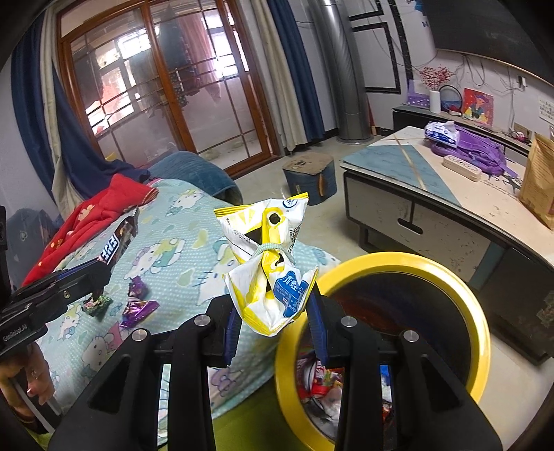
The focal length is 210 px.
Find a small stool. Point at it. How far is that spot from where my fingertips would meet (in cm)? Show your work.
Where the fingertips would meet: at (276, 286), depth ≈ 12.9 cm
Small stool: at (310, 172), depth ≈ 118.2 cm
Ahead = object depth − fingertip depth = 118.2 − 12.9 = 105.3 cm
Right of the fingertips ≈ 20.3 cm
Down from the fingertips ≈ -35.2 cm
Distance = √(ahead² + right² + down²) = √(105.3² + 20.3² + (-35.2)²) = 112.9 cm
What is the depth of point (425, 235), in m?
0.574
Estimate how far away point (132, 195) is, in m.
0.522
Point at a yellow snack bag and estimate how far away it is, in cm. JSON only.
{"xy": [268, 288], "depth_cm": 10.0}
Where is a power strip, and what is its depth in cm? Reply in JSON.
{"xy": [450, 162], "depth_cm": 53.3}
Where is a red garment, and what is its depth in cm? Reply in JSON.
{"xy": [124, 193], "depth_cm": 51.7}
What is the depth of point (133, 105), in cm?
127.7
